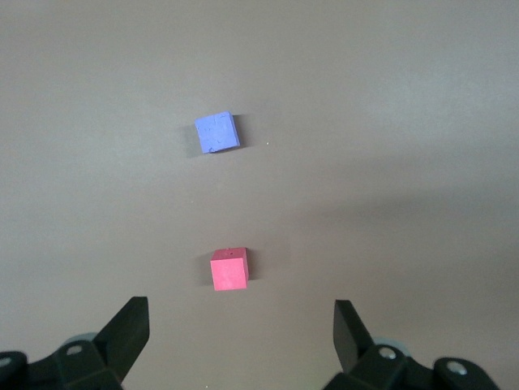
The vertical direction in the picture that takes the purple-blue cube @ (216, 129) to the red-pink block @ (229, 268) is down.
Increasing the gripper's distance from the purple-blue cube @ (216, 129) requires a lateral move to the right.
For the red-pink block @ (229, 268) to line up with the gripper, a person would need to move it in this view to the right.
